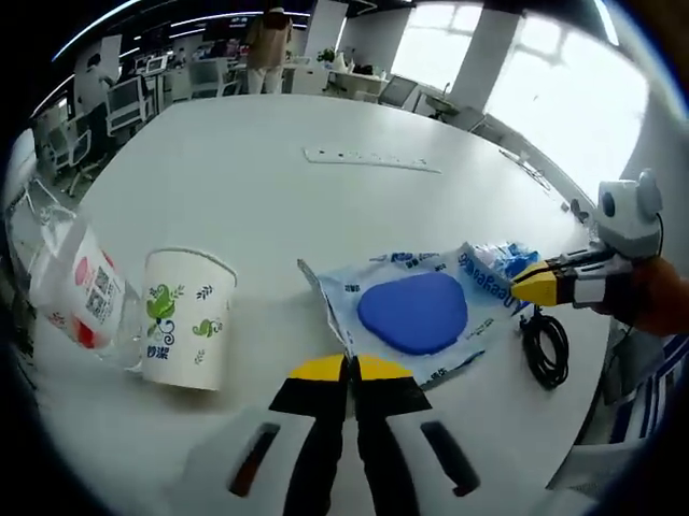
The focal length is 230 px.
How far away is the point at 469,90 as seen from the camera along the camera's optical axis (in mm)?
1984

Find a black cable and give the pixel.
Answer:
(546, 344)

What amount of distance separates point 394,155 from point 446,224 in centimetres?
20.9

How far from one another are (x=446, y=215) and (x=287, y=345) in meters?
0.29

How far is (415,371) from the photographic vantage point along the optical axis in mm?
152

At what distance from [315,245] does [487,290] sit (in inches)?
7.67

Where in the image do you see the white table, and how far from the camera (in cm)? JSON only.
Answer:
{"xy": [269, 204], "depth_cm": 24.8}

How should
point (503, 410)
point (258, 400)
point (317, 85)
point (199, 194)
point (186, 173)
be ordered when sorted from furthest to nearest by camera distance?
point (317, 85), point (186, 173), point (199, 194), point (503, 410), point (258, 400)

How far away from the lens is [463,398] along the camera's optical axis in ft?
0.49

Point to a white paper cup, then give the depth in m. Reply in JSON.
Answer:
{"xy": [188, 317], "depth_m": 0.097}

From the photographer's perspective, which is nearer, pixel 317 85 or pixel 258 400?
pixel 258 400

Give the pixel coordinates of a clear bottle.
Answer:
(75, 285)

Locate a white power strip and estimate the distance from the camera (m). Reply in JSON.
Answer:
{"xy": [373, 159], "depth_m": 0.388}

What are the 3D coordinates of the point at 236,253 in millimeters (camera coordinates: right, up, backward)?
(-109, 3, -195)

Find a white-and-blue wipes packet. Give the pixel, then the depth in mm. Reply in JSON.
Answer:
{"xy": [415, 312], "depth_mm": 185}

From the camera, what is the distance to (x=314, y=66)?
6.811ft

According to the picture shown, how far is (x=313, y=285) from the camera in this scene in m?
0.18

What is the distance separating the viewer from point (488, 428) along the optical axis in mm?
131

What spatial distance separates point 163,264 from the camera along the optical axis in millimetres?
100

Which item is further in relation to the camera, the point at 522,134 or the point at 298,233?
the point at 522,134

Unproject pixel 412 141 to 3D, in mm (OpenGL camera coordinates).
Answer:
(166, 311, -544)

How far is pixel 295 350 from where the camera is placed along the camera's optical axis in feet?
0.50

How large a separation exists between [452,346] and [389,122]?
691 mm
